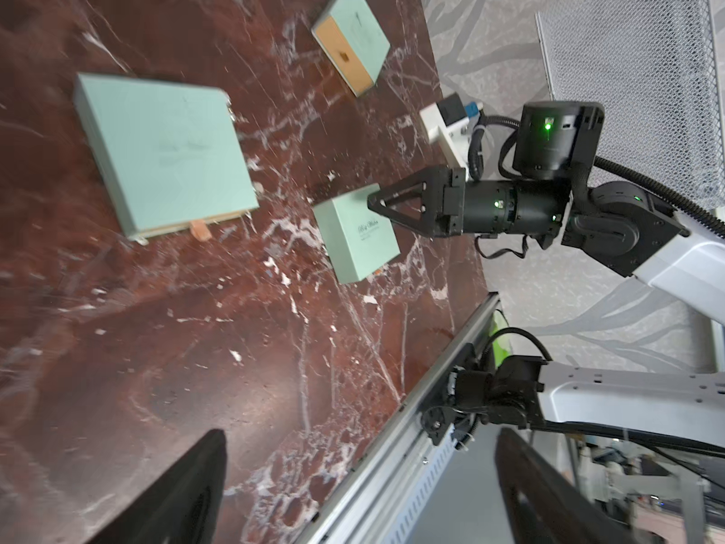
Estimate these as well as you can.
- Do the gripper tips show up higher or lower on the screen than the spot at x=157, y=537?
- Higher.
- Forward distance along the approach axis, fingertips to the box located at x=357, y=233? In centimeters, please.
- 27.4 cm.
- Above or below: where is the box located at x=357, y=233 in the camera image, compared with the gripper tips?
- Above.
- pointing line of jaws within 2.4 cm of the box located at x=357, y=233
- No.
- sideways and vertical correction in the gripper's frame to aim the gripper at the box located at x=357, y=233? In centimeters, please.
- 0.2 cm to the left and 3.6 cm down.
